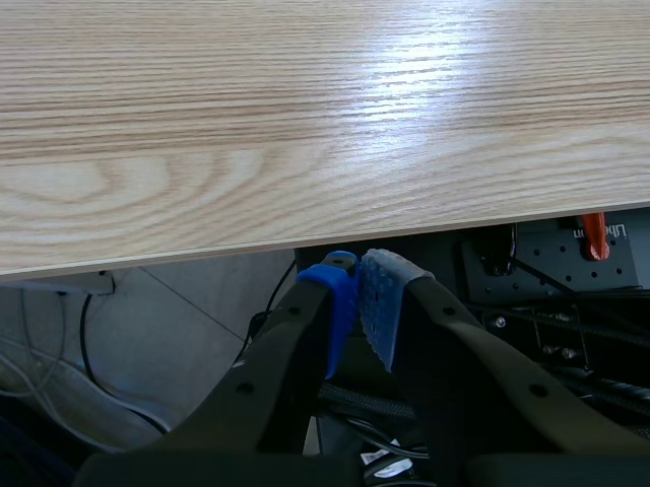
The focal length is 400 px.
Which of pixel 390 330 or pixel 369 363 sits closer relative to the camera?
pixel 390 330

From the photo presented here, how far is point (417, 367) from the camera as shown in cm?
9.8

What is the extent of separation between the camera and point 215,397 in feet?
0.215

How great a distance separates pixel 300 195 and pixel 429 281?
0.198 feet

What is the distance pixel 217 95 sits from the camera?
14.3cm

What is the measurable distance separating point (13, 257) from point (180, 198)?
0.179ft

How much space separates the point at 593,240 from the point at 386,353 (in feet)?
1.224

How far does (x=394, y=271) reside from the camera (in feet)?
0.364

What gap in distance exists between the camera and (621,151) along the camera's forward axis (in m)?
0.168

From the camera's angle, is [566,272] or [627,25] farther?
[566,272]

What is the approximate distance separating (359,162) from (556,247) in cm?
33.3

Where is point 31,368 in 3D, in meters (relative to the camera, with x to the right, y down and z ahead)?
(-0.572, 0.226, 0.762)

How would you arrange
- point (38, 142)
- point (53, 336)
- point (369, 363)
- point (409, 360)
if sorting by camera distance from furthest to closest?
point (53, 336) > point (369, 363) > point (38, 142) > point (409, 360)

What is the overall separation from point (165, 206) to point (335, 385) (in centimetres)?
25.6

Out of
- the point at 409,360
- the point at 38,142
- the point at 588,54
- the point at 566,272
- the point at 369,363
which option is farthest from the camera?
the point at 566,272

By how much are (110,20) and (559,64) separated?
0.179 meters

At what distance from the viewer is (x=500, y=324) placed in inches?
14.77

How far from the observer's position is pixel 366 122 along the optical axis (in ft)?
0.495

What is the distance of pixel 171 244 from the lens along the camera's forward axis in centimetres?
13.4

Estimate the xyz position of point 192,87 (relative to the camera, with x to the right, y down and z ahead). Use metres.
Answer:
(-0.049, -0.059, 0.142)

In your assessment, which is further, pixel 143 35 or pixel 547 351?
pixel 547 351

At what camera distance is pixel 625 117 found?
171 mm

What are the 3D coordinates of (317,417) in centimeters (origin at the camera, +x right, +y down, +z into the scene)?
(-1.0, 14.7, 35.2)
